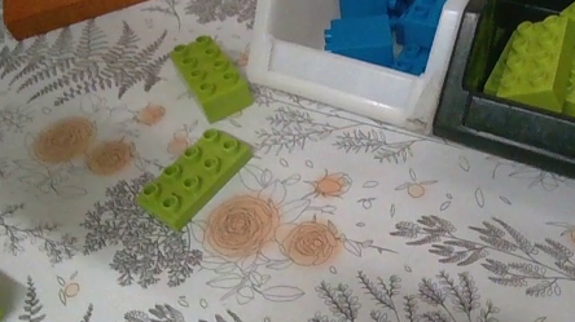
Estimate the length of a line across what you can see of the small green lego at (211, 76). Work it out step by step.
Actual span ≈ 3.3 cm
Endpoints: (189, 90), (232, 63)
Apparent span = sqrt((232 - 189)^2 + (90 - 63)^2) = 51 px
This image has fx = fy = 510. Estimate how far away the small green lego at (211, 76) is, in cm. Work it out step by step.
Depth = focal length * actual span / apparent span = 510 * 3.3 / 51 = 33.0 cm
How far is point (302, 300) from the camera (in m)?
0.246
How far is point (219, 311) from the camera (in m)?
0.246
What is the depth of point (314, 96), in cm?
29.9
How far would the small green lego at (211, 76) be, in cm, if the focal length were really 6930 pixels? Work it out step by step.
Depth = focal length * actual span / apparent span = 6930 * 3.3 / 51 = 448.4 cm
